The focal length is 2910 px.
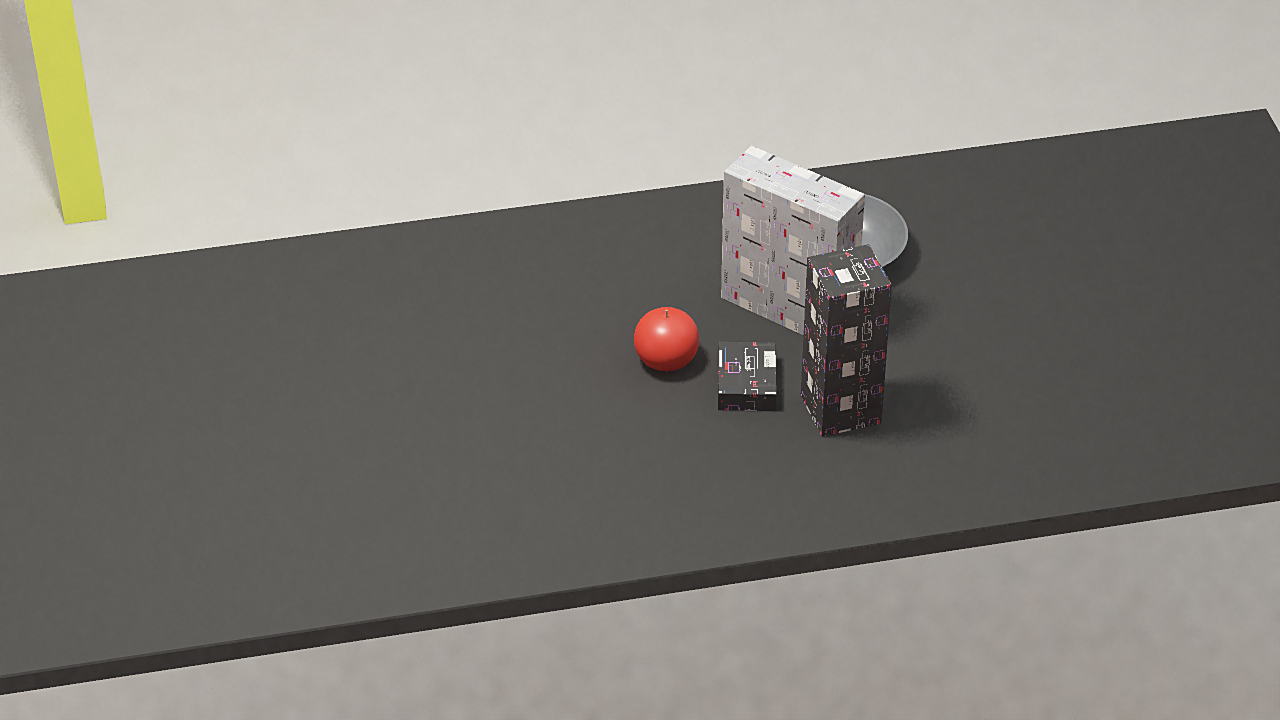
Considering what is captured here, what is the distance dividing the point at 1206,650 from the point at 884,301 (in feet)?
4.114

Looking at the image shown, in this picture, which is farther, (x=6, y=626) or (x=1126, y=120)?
(x=1126, y=120)

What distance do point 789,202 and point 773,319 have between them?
0.185m

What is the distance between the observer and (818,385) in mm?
3202

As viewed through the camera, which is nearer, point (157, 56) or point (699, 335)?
point (699, 335)

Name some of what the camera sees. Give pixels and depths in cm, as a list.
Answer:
- box [781,232]: 327.3 cm

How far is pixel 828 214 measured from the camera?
3.215 metres

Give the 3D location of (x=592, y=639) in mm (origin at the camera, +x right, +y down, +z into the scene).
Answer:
(-68, 400, 4162)

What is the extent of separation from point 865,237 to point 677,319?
317mm

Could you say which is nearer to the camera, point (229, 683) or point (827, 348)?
point (827, 348)

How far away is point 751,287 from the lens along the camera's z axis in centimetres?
335.9

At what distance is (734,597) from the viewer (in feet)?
13.845

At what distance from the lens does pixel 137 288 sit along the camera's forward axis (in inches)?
134.57

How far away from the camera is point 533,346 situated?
10.968ft

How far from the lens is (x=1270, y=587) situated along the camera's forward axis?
4.230m

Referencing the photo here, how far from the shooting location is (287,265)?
3.447 m

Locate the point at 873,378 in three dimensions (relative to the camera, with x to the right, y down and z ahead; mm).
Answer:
(257, 20, 3195)

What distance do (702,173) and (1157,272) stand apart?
62.44 inches
